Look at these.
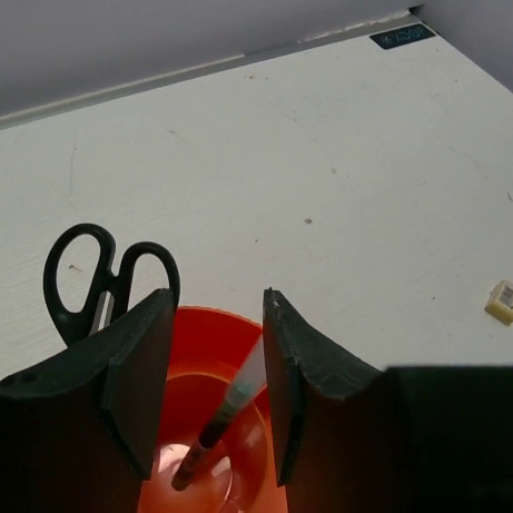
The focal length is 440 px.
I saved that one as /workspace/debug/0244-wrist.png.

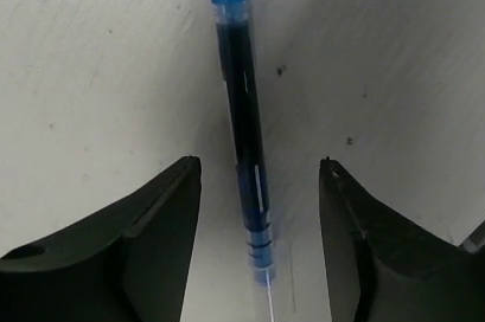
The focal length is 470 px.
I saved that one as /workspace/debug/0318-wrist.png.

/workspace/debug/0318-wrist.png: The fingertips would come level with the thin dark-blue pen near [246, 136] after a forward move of 0.007 m.
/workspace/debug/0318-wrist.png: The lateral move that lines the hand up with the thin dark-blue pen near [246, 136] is 0.004 m left.
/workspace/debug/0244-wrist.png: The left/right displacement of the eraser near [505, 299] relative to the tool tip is 0.238 m right.
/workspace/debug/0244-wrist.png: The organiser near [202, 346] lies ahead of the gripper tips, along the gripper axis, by 0.030 m.
